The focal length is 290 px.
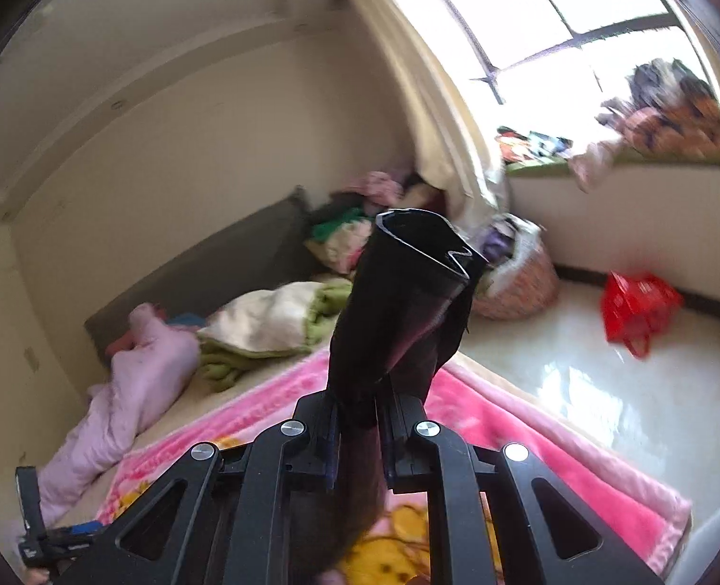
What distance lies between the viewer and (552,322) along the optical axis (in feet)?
3.83

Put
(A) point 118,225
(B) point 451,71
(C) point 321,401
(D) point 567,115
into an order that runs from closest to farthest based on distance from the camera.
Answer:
(C) point 321,401, (D) point 567,115, (B) point 451,71, (A) point 118,225

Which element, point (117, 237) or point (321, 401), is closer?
point (321, 401)

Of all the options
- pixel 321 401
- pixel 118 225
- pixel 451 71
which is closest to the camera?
pixel 321 401

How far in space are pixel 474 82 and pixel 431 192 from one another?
3.196 feet

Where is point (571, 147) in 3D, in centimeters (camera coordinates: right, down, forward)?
(105.0, -73.1, 103.4)

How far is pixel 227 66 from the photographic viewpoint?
1797mm

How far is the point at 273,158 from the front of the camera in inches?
82.14

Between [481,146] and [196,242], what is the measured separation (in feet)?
6.92

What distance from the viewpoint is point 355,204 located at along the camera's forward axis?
172.2 centimetres

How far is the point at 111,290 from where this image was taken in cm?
180.7

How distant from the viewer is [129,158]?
1.70 m

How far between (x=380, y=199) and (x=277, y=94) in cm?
144.1

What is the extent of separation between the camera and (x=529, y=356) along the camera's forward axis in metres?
1.06

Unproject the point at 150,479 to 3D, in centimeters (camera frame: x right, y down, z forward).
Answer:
(-55.6, 49.0, 50.0)

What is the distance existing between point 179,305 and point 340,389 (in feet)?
7.17

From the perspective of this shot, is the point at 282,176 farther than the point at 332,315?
Yes

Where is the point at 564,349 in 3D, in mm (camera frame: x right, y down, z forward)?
(851, 232, 982)

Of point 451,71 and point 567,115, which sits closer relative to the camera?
point 567,115

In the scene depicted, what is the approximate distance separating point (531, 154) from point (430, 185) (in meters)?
0.67

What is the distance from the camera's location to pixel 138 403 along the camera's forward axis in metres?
0.82

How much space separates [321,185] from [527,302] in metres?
1.74

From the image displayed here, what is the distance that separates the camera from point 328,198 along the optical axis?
2.25 metres
